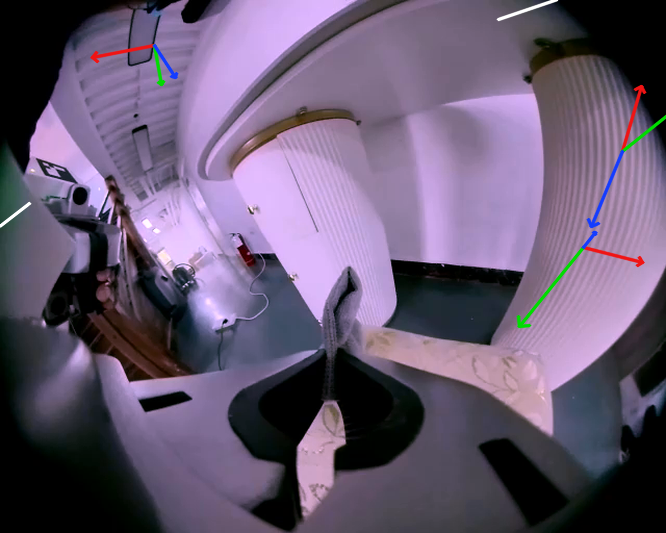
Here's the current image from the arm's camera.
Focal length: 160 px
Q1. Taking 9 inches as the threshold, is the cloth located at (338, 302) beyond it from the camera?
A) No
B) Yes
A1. A

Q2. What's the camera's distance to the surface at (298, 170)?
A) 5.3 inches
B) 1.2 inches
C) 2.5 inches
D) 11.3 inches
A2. D

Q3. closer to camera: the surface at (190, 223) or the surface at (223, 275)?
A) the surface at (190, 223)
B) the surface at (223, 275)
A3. B

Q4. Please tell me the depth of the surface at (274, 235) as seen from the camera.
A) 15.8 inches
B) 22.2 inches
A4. A

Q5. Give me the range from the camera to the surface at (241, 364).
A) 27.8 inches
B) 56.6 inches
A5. A

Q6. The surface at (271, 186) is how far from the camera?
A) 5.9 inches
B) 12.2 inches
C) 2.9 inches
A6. B

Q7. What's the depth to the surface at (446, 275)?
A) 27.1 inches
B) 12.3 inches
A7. A

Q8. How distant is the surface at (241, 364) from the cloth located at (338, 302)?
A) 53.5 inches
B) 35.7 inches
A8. B

